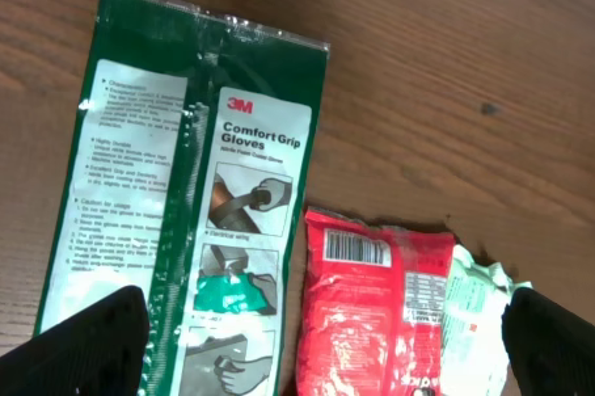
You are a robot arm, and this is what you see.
remaining fingertip advance to the green glove pack at pixel 198,102: 17.0 cm
gripper lateral delta to the green glove pack at pixel 198,102: Left by 7.3 cm
